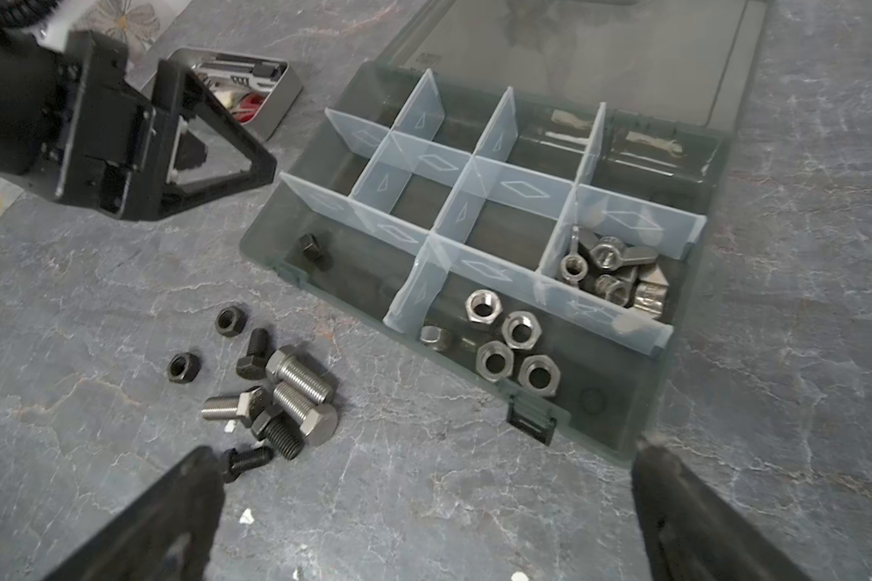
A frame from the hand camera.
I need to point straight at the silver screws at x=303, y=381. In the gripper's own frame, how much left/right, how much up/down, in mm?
To center the silver screws at x=303, y=381 on the tool axis, the gripper moves 84 millimetres left and 143 millimetres down.
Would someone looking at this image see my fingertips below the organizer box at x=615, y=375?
Yes.
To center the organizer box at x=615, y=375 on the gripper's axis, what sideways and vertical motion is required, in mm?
To center the organizer box at x=615, y=375 on the tool axis, the gripper moves 118 millimetres right and 105 millimetres down.
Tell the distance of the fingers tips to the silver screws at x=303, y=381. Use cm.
The fingertips are 23.7 centimetres from the silver screws at x=303, y=381.
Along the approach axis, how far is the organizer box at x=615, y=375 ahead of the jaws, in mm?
139 millimetres or so.
